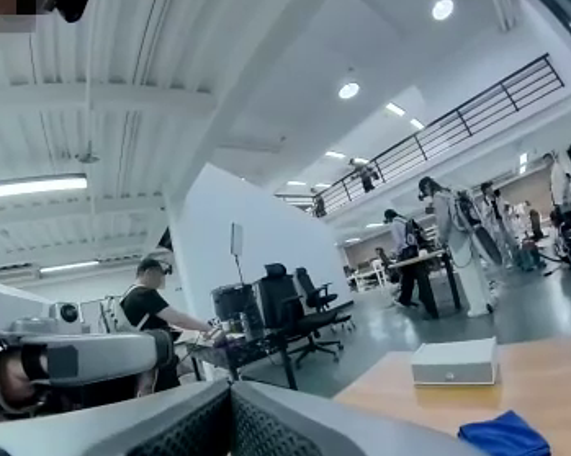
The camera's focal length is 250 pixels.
How far off is the surface at (208,64) from whoever took this picture? Answer in meters. No need to be exact. 1.7 m.
What depth would a depth sensor at the camera report for the surface at (314,97)? Answer in meters. No need to be exact. 4.0 m.
Q: distance between the surface at (285,214) and the surface at (314,97)? Answer in meters. No need to be exact. 2.0 m.
Depth of the surface at (285,214) from the viewer? Answer in meters. No need to be exact. 4.2 m.
What is the Euclidean distance between the surface at (257,195) and the surface at (278,208)? Answer in meters. No need to be exact. 0.4 m.
